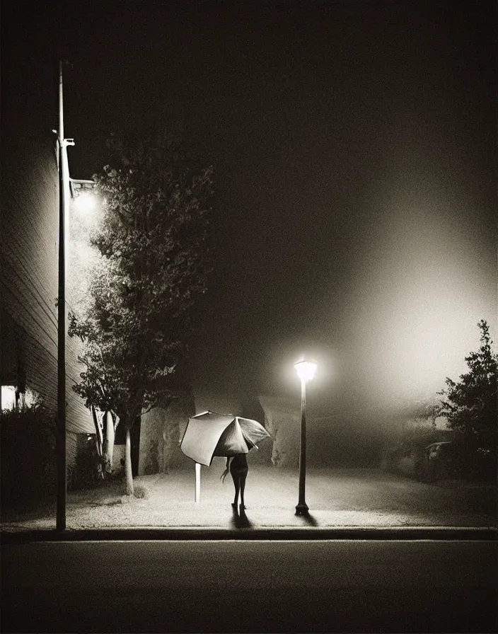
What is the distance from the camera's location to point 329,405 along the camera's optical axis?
27.1 metres

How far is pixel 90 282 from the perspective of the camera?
47.1ft

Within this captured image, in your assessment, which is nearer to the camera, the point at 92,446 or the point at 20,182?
the point at 20,182

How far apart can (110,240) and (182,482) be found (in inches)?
335

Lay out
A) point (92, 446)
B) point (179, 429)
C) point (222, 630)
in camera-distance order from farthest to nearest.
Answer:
1. point (179, 429)
2. point (92, 446)
3. point (222, 630)

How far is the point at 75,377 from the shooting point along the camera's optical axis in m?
19.5

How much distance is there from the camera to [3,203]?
43.5 feet

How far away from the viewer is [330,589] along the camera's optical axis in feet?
21.9

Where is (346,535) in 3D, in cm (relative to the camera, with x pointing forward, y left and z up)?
(999, -190, -424)

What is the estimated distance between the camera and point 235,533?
9.99m

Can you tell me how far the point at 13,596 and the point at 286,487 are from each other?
1162cm

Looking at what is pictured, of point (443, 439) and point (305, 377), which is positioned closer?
point (305, 377)

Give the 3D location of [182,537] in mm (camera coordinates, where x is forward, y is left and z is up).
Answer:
(9852, 1277, -4210)

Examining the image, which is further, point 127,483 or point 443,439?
point 443,439

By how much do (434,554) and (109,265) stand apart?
10272 mm

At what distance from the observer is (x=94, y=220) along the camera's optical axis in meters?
15.4

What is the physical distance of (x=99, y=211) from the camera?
15102mm

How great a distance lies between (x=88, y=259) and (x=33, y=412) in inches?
217

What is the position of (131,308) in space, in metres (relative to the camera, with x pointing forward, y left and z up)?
(14.12, 3.21, 0.22)

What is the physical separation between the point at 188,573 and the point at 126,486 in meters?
7.17

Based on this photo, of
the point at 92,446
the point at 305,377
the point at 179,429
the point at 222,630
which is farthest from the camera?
the point at 179,429

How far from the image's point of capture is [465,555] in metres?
8.66

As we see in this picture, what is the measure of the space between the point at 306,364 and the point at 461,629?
722cm
